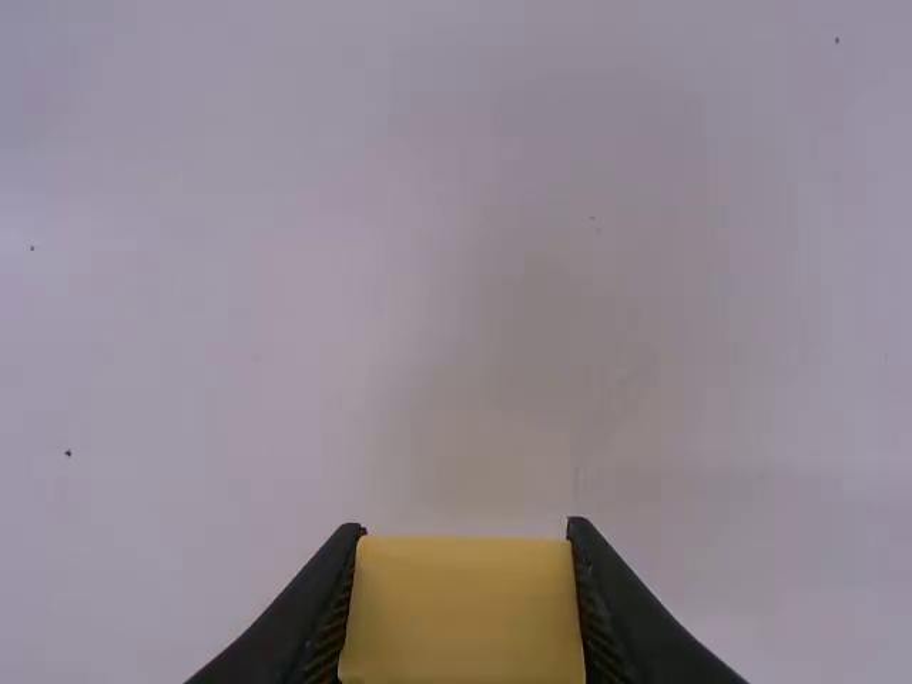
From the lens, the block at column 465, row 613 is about 8 centimeters away.
